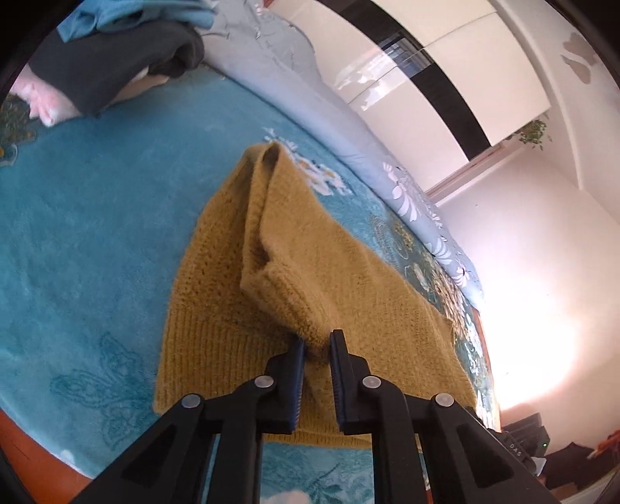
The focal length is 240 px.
Point to the mustard-yellow knit sweater, then give the depth in centimetres.
Answer: (240,302), 15.5 cm
Need depth of point (283,289) from the camera.
Answer: 11.8 cm
Please report the distance between the lens and point (405,107).
Answer: 141.3 cm
